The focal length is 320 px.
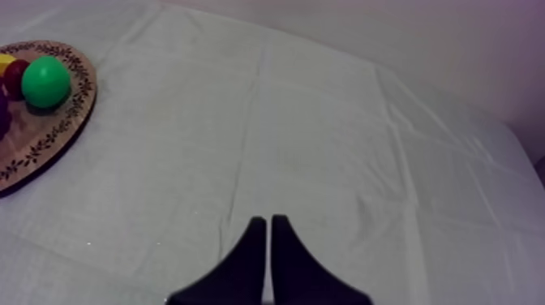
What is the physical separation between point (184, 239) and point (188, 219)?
2.2 centimetres

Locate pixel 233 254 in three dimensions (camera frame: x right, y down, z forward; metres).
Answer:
(-0.013, 0.026, 0.078)

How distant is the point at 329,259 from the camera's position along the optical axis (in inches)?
11.40

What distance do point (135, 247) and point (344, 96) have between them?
0.383 metres

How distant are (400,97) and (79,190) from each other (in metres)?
0.526

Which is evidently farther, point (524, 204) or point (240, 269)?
point (524, 204)

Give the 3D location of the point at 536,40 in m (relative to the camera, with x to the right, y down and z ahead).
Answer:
(0.594, -0.263, 0.523)

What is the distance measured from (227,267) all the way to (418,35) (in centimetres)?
63.0

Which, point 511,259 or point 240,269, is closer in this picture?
point 240,269

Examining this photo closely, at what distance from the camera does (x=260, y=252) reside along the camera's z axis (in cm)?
8.3

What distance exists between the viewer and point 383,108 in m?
0.508

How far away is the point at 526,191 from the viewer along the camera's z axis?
48.0 cm

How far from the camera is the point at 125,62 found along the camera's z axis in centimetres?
42.0

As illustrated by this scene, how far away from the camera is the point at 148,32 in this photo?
48.6 centimetres

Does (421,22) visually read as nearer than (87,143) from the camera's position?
No

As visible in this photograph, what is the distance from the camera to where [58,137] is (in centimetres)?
29.0

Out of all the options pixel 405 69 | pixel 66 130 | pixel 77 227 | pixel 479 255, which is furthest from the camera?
pixel 405 69

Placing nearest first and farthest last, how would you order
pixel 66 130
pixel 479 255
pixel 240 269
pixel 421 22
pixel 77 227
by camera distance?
pixel 240 269 → pixel 77 227 → pixel 66 130 → pixel 479 255 → pixel 421 22

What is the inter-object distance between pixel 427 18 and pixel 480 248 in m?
0.441

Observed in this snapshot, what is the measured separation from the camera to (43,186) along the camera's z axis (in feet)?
0.833

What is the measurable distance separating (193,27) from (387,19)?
371 mm

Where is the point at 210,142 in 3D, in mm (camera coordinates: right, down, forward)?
(-82, -13, 357)

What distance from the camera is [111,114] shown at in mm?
346
